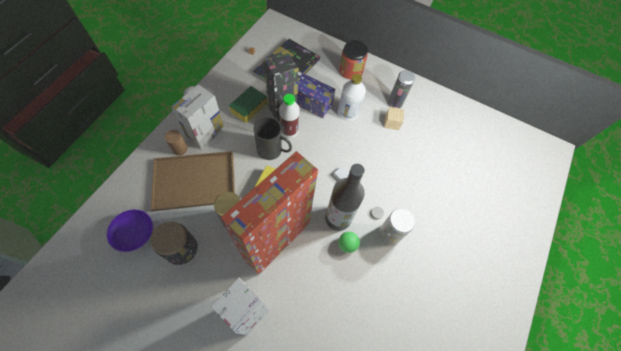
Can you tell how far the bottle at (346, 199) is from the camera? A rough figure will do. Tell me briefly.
Close to 30 in.
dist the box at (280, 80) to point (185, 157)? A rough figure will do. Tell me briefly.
Somewhere around 14 in.
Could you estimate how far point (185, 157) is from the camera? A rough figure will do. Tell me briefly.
Approximately 40 in.
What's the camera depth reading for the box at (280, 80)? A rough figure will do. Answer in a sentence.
I'd say 37 in.
